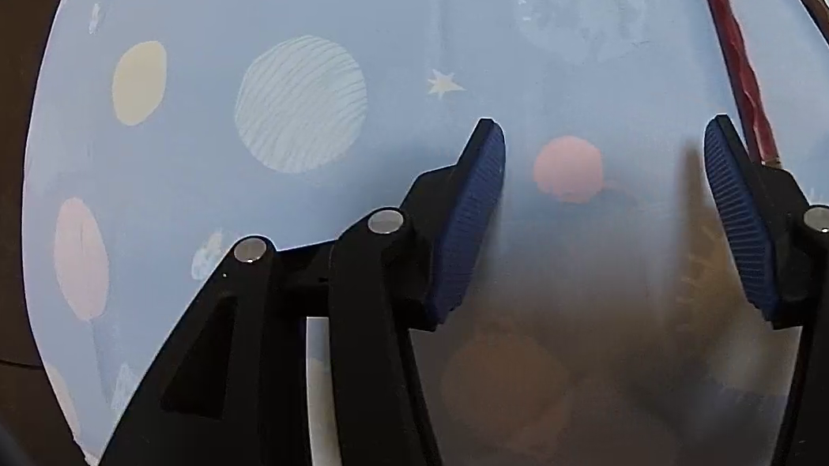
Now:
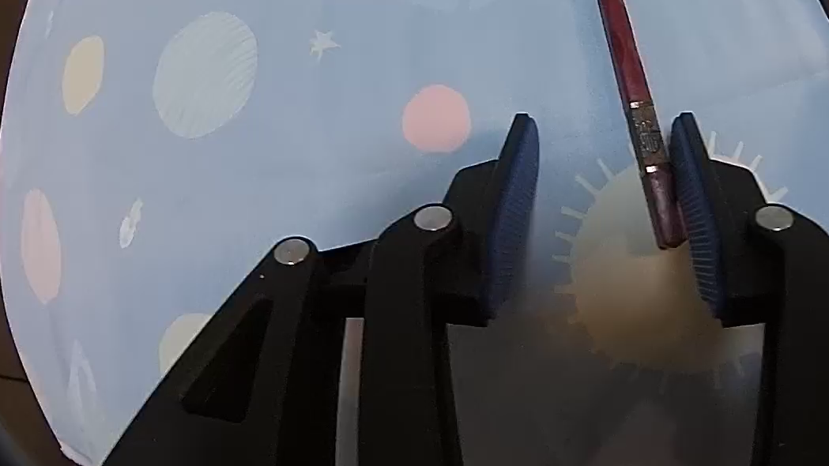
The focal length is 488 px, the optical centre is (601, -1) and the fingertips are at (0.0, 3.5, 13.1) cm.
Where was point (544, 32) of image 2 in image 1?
[675, 91]
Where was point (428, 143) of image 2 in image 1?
[561, 193]
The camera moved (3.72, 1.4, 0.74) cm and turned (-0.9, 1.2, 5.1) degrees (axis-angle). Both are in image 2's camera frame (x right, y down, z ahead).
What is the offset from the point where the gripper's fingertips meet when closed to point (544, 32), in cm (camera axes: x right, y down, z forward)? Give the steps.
Same point in image 1: (675, 91)
Lens distortion: small
With the camera's turn undone = (675, 91) rotated by (0.9, -1.2, -5.1) degrees = (672, 76)
Disparity in x = 672 - 544 = 128 px
Pixels from centre = 672 - 601 = 71 px
Depth = (focal length · move right - pixels from centre · move ahead) / disparity = (488 · 3.72 - 71 · 0.74) / 128 = (1815.36 - 52.54) / 128 = 1762.82 / 128 = 13.8 cm
Right of the camera = (x - centre x) · depth / focal length = (544 - 601) · 13.8 / 488 = -1.6 cm
Down from the camera = (y - centre y) · depth / focal length = (32 - (-1)) · 13.8 / 488 = 0.9 cm
Offset = (right, down, depth) - fingertips = (-1.6, 0.9, 13.8) - (0.0, 3.5, 13.1) = (-1.6, -2.6, 0.7) cm
Between the fingers? no
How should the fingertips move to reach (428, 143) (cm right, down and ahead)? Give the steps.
Same point in image 1: (561, 193)
Lens distortion: too large to triangulate
Depth by eye ≈ 12.0 cm
Right of the camera ≈ -4.6 cm
Down from the camera ≈ 3.8 cm
Offset = (right, down, depth) - fingertips = (-4.6, 3.8, 12.0) - (0.0, 3.5, 13.1) = (-4.6, 0.3, -1.1) cm
Between the fingers? maybe
